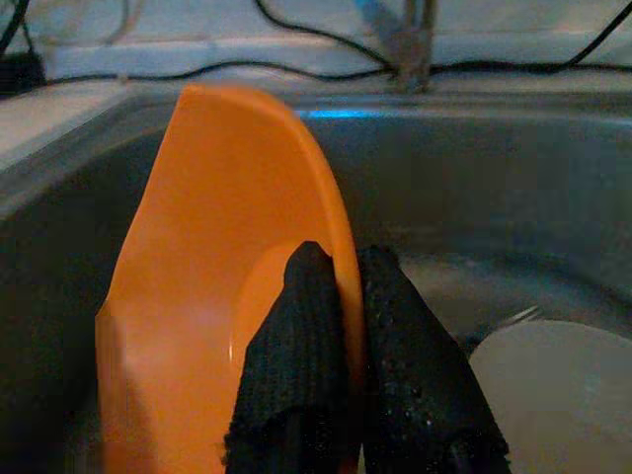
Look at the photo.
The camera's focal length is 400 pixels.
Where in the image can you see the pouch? Not in this picture.
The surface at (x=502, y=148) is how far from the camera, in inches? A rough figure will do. 13
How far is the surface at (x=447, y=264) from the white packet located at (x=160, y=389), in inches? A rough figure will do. No white packet visible.
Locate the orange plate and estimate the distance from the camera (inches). (x=197, y=296), 8 inches
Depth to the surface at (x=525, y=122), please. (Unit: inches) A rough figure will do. 13
